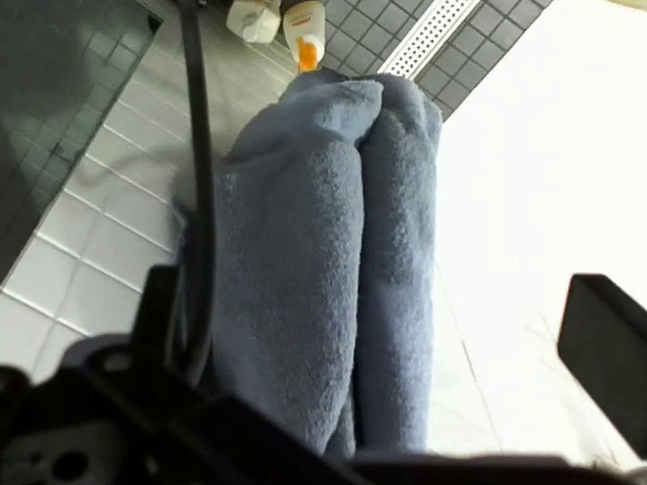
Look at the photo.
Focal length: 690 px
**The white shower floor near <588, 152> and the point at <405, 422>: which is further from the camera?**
the white shower floor near <588, 152>

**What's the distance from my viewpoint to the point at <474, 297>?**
39.9 in

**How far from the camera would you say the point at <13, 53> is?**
53.2 in

